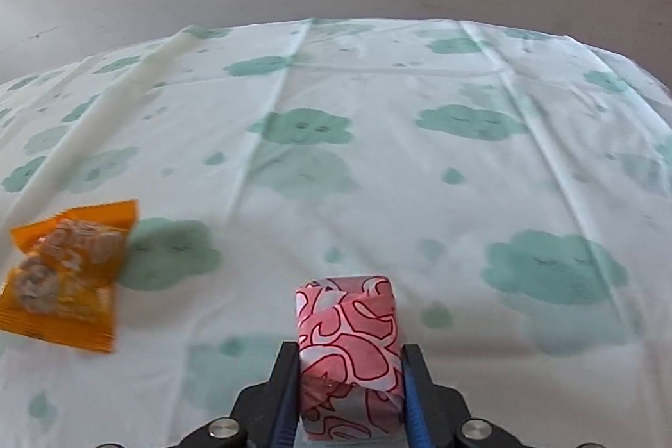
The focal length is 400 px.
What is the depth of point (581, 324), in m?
0.138
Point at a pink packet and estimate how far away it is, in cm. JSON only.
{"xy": [350, 363], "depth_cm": 10.5}
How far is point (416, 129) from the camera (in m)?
0.232
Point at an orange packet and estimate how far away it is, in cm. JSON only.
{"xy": [58, 297], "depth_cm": 13.2}
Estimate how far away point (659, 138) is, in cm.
23.2
